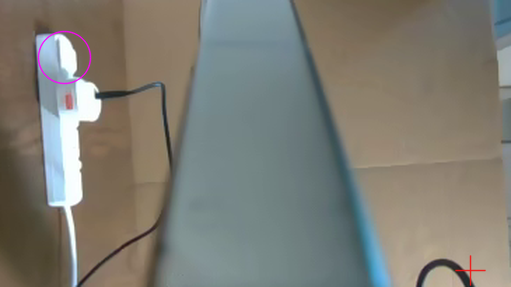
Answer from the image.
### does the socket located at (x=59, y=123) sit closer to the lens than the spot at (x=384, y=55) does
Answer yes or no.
yes

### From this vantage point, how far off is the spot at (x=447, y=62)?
96.2 cm

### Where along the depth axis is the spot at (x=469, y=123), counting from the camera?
96.4 cm

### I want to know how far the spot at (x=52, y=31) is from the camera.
59.9 cm

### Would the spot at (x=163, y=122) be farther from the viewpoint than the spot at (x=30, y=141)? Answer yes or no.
yes

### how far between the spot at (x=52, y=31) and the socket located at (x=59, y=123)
14.0 cm

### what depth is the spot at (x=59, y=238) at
56.9 cm

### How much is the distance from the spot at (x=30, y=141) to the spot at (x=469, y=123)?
83.8 cm

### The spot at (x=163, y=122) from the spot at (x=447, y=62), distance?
60.7 cm

